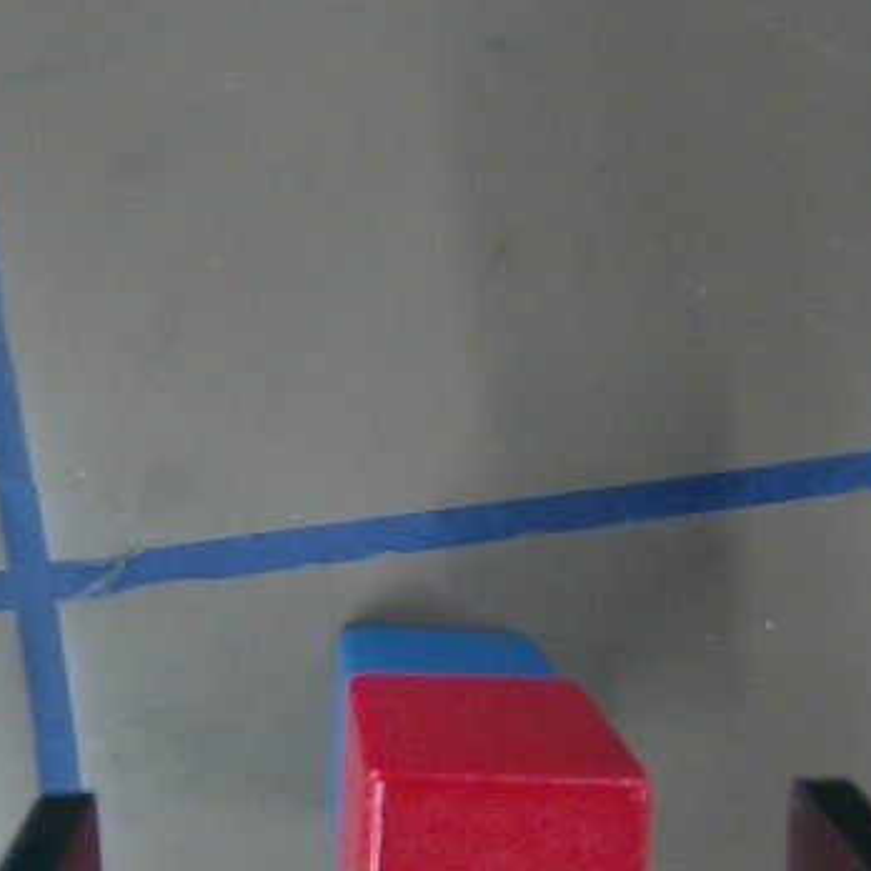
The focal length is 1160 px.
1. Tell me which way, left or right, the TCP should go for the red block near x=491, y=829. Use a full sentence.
The lateral correction needed for the red block near x=491, y=829 is to the right.
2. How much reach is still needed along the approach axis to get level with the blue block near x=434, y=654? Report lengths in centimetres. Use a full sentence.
To be level with the blue block near x=434, y=654, the gripper must still advance 10.9cm.
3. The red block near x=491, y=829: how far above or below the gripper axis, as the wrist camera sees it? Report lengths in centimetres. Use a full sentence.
The up/down offset of the red block near x=491, y=829 from the tool axis, in the tool frame, is 2.0cm down.
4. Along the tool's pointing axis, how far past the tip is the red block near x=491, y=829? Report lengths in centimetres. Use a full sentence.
The approach depth from the fingertips to the red block near x=491, y=829 is about 3.4cm.
